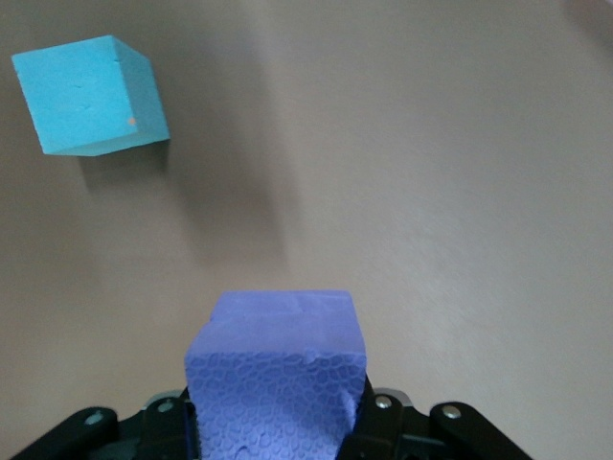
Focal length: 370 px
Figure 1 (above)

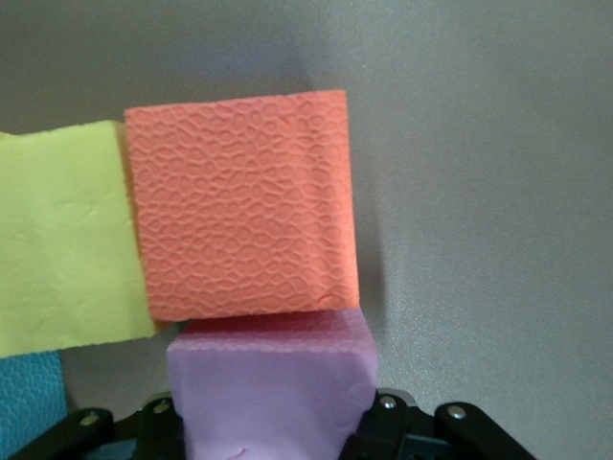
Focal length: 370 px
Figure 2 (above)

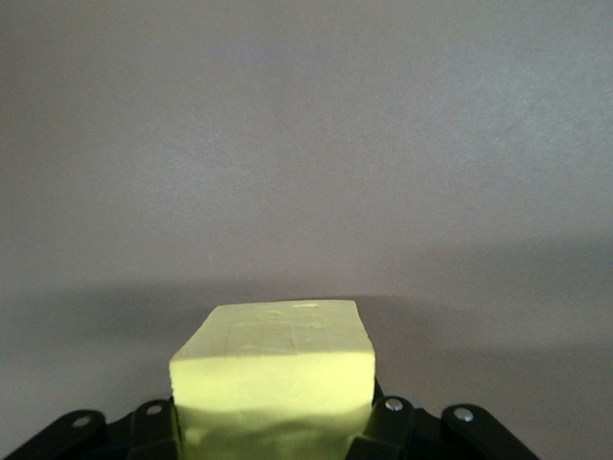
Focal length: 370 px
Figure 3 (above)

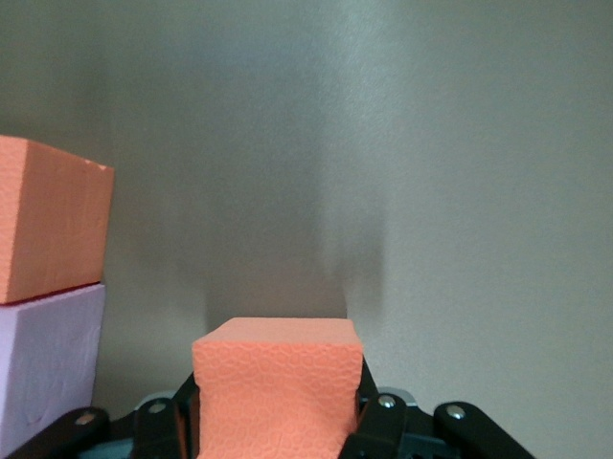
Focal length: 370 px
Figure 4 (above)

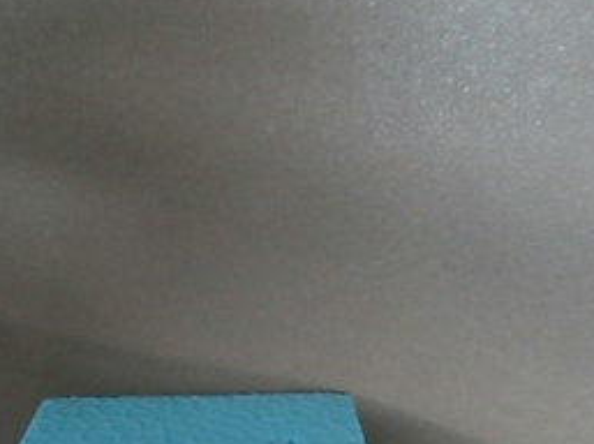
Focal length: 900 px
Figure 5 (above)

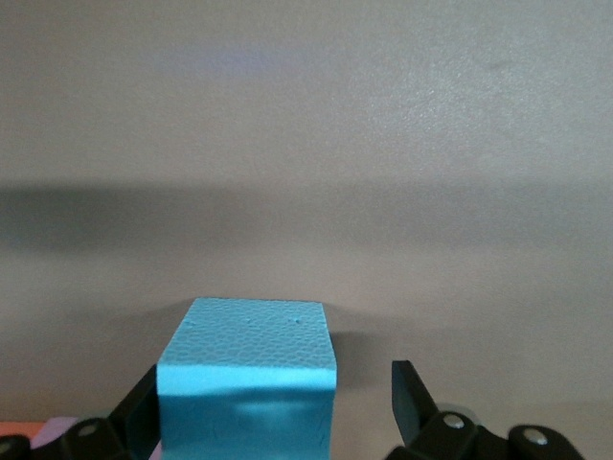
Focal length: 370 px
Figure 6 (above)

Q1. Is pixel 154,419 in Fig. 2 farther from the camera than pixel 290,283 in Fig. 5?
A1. Nope

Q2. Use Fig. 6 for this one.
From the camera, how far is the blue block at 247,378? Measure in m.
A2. 0.118 m

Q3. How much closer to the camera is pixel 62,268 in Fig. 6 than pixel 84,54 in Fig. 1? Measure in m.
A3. 0.048 m

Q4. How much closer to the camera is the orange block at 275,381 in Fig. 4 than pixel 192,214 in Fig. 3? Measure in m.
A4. 0.079 m

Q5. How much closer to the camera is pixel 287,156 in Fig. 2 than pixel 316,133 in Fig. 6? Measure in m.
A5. 0.063 m

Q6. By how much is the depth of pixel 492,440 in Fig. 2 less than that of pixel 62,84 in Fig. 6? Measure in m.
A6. 0.058 m

